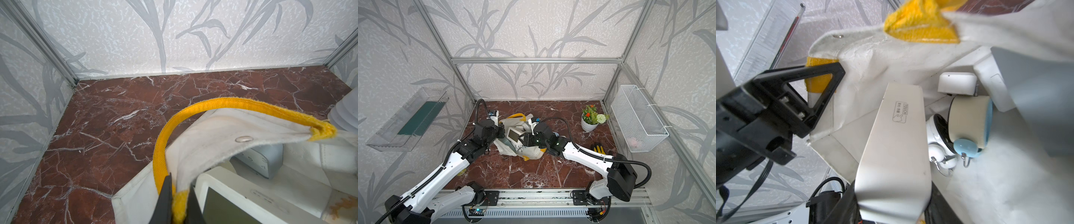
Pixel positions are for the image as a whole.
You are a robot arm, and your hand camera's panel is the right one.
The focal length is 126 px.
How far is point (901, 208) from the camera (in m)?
0.075
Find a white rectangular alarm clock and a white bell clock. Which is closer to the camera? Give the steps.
White rectangular alarm clock: pixel (896, 145), depth: about 8.9 cm
White bell clock: pixel (936, 134), depth: about 22.0 cm
Compare the depths: 8.9 < 22.0
Answer: white rectangular alarm clock
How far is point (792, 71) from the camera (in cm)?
12.4
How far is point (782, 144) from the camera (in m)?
0.114
